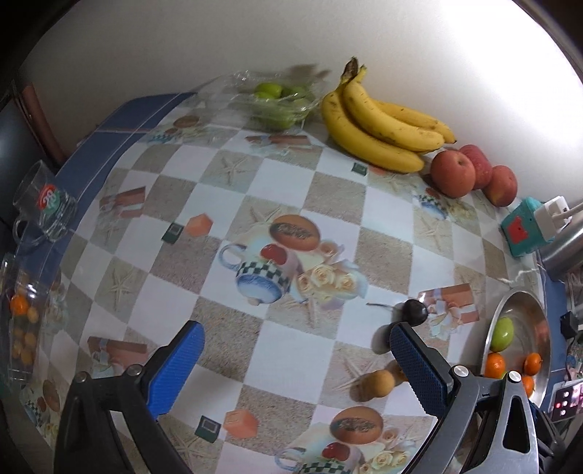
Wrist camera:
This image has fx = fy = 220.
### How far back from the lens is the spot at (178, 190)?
24cm

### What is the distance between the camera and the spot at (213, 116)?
32cm

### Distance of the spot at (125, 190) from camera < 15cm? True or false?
false

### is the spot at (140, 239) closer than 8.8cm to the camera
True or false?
false

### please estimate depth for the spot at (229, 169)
26cm

